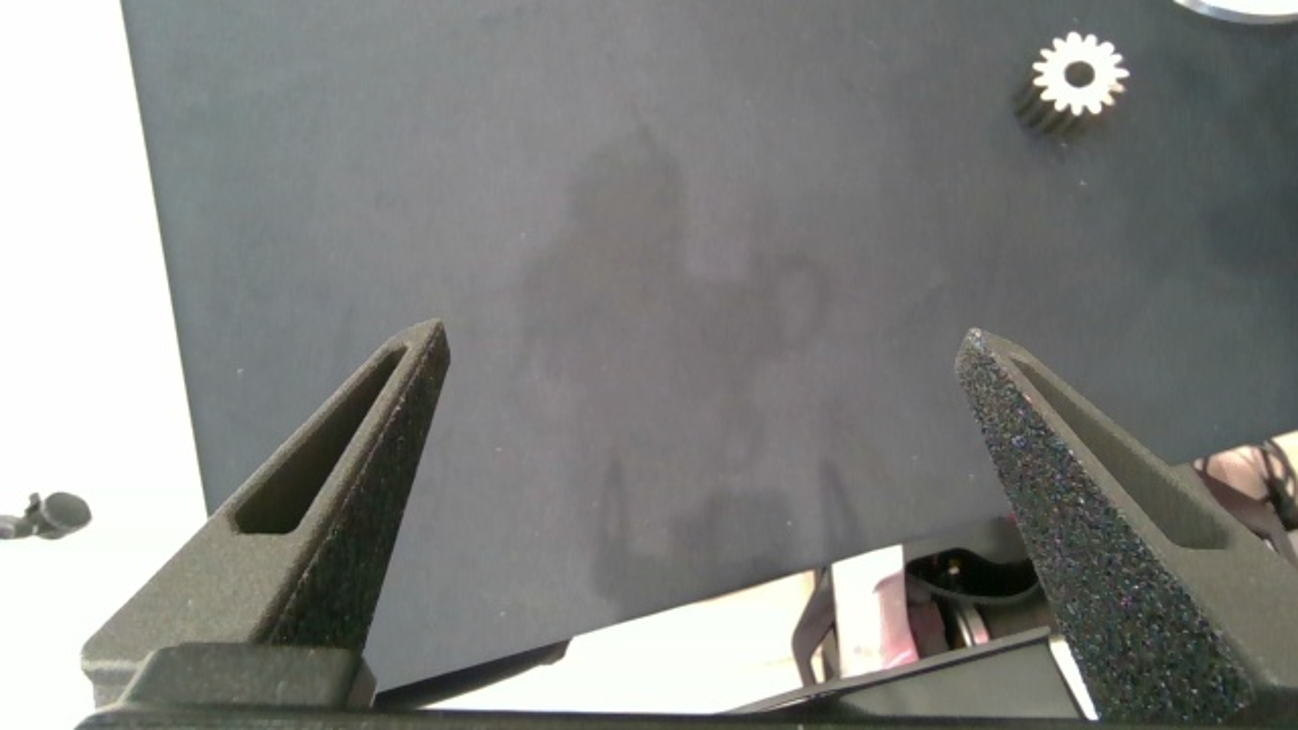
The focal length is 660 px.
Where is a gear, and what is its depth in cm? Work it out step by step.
Location: (1075, 84)
Edges: (1032, 67), (1112, 103)
Size in the image = √((1112 − 1032)² + (103 − 67)²) = 88 px
Real size ≈ 4.0 cm
Distance from the camera = focal length × real size ÷ size in the image = 660 × 4.0 ÷ 88 = 30.0 cm
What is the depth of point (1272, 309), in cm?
31.7
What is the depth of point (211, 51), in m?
0.396
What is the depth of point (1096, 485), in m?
0.085
